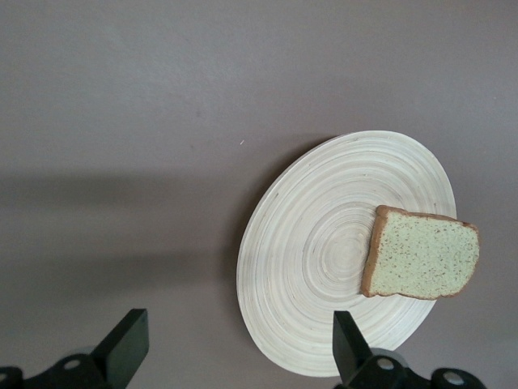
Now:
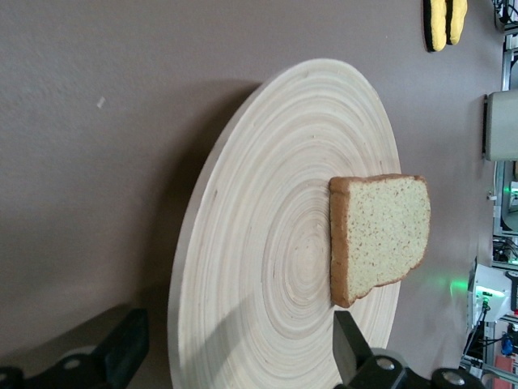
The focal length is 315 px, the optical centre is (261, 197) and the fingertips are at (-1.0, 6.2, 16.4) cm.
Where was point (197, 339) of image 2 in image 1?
[253, 254]
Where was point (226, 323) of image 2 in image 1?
[272, 259]
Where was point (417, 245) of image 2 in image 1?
[454, 280]
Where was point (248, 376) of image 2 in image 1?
[279, 297]
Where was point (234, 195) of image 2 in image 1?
[291, 198]
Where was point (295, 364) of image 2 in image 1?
[315, 312]
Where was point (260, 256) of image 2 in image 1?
[305, 236]
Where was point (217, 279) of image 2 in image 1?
[271, 235]
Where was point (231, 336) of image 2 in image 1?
[273, 268]
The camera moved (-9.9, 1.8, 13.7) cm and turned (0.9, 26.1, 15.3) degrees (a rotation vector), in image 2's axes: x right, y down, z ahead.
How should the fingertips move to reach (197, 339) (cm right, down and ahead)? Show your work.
Match in image 1: (253, 254)
Lens distortion: small
Corrected for the turn = (253, 254) rotated by (-0.9, -26.1, -15.3) degrees = (118, 287)
Shift in x = 118 − 197 = -79 px
Pixels from centre = 118 − 261 = -143 px
Depth = (focal length × move right − pixels from centre × move ahead) ÷ shift = (315 × (-9.9) − (-143) × 13.7) ÷ (-79) = (-3118.5 − (-1959.1)) ÷ (-79) = -1159.4 ÷ (-79) = 14.7 cm
Right of the camera = (x − centre x) × depth ÷ focal length = (197 − 261) × 14.7 ÷ 315 = -3.0 cm
Down from the camera = (y − centre y) × depth ÷ focal length = (339 − 197) × 14.7 ÷ 315 = 6.6 cm
Offset = (right, down, depth) − fingertips = (-3.0, 6.6, 14.7) − (-1.0, 6.2, 16.4) = (-2.0, 0.4, -1.7) cm
Between the fingers? yes
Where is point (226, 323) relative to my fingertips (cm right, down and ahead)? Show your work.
Match in image 1: (272, 259)
Lens distortion: small
Corrected for the turn = (272, 259) rotated by (-0.9, -26.1, -15.3) degrees = (141, 284)
Shift in x = 141 − 226 = -85 px
Pixels from centre = 141 − 261 = -120 px
Depth = (focal length × move right − pixels from centre × move ahead) ÷ shift = (315 × (-9.9) − (-120) × 13.7) ÷ (-85) = (-3118.5 − (-1644)) ÷ (-85) = -1474.5 ÷ (-85) = 17.3 cm
Right of the camera = (x − centre x) × depth ÷ focal length = (226 − 261) × 17.3 ÷ 315 = -1.9 cm
Down from the camera = (y − centre y) × depth ÷ focal length = (323 − 197) × 17.3 ÷ 315 = 6.9 cm
Offset = (right, down, depth) − fingertips = (-1.9, 6.9, 17.3) − (-1.0, 6.2, 16.4) = (-0.9, 0.7, 0.9) cm
Between the fingers? maybe
